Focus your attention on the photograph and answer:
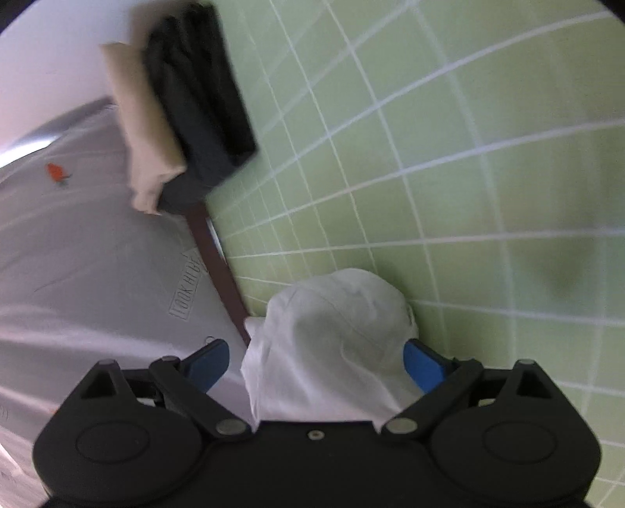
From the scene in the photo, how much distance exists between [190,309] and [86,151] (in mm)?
347

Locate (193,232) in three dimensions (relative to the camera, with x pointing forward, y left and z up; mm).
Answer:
(478, 220, 67)

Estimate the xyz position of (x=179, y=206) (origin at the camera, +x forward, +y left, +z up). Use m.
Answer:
(0.346, 0.182, 0.084)

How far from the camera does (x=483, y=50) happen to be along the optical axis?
0.079m

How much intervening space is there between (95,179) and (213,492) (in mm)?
526

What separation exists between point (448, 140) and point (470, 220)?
0.039m

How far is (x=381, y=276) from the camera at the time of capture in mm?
198

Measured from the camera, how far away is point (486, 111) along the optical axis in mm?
93

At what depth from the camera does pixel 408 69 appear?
11.2 centimetres

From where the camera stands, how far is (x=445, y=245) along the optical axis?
14.3 cm

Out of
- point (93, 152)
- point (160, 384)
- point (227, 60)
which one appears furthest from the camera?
point (93, 152)

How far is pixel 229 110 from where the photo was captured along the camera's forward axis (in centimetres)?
23.1

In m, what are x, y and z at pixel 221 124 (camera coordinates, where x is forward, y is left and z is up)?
(0.235, 0.090, 0.135)

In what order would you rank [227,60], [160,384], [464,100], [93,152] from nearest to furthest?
1. [160,384]
2. [464,100]
3. [227,60]
4. [93,152]

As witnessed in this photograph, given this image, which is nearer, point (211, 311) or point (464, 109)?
point (464, 109)

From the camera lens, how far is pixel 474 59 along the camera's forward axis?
0.085 metres

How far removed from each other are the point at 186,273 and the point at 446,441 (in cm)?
49.1

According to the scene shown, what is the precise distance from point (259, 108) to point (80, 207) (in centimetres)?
36.5

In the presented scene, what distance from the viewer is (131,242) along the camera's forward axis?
0.412m

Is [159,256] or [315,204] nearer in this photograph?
[315,204]

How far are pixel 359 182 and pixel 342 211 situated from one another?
0.033m

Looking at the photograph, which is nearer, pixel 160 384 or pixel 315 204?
pixel 160 384

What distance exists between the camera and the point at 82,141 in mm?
344
